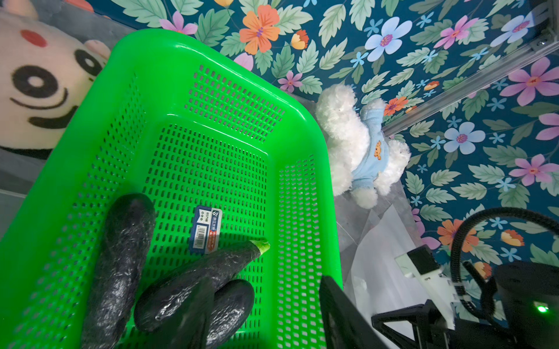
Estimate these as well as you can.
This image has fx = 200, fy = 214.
If a scanner read the photo column by column starting from the right, which would it reach first: the dark purple eggplant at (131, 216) or the white teddy bear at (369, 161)?
the white teddy bear
To drag the white teddy bear away from the dark purple eggplant, should I pull it rightward in the picture?
yes
Someone sees this photo directly on a screen. Which half, right or left, should they look at to find the part of the perforated green plastic basket at (183, 130)?
left
Does the white teddy bear miss out on being the less distant of it and the dark purple eggplant from the lens?
yes
With depth measured from the camera, does `depth(the white teddy bear) < depth(the dark purple eggplant)` hold?
no
Counting pixel rows from the top of the image, which of the dark purple eggplant or the white teddy bear has the higher row index?
the dark purple eggplant
